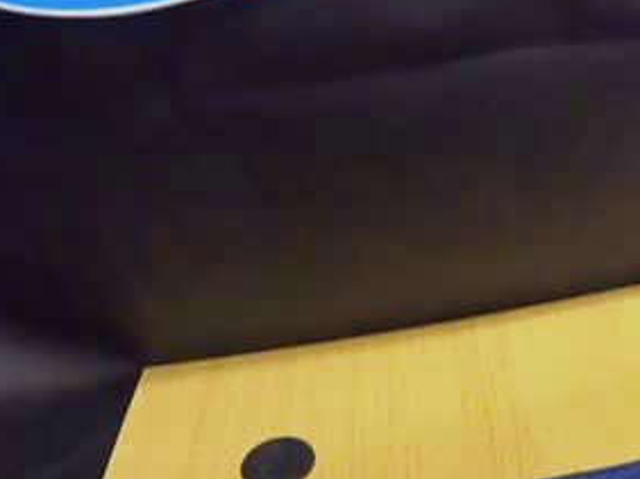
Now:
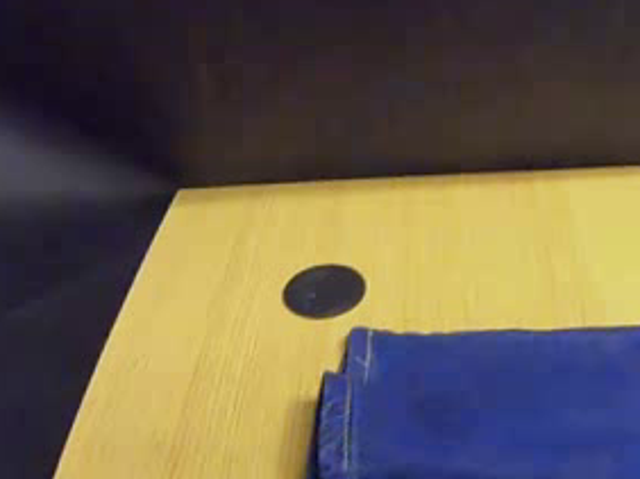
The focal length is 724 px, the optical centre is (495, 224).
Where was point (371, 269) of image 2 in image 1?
[319, 438]
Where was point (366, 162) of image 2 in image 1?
[307, 329]
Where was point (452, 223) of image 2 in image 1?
[397, 381]
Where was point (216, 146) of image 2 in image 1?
[166, 330]
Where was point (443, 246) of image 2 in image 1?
[386, 408]
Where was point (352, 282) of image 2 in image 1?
[303, 453]
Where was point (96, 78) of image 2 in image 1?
[37, 284]
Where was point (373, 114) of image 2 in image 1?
[299, 289]
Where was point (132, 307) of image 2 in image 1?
out of view
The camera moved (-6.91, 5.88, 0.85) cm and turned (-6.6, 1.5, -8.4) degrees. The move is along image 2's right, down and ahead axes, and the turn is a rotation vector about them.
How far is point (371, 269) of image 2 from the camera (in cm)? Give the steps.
In image 1: (319, 438)
Lens distortion: too large to triangulate
Estimated depth: about 47.7 cm
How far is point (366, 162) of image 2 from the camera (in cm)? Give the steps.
In image 1: (307, 329)
Lens distortion: too large to triangulate
Estimated depth: about 53.0 cm
